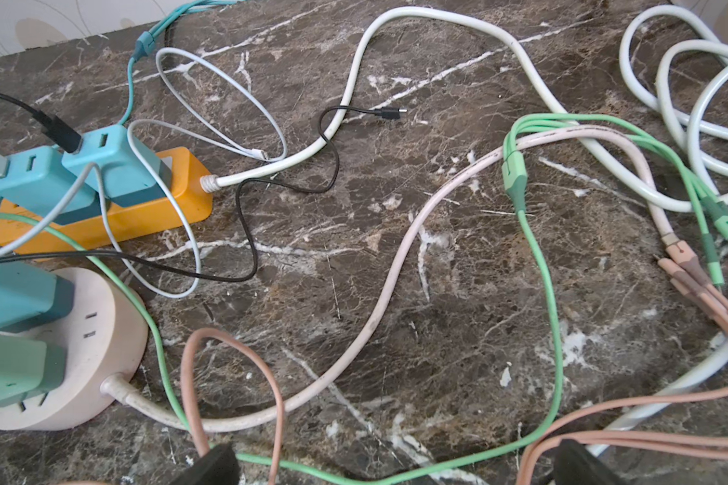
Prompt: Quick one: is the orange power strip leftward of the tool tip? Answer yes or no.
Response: yes

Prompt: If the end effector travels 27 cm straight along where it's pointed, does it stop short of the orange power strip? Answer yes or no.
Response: no

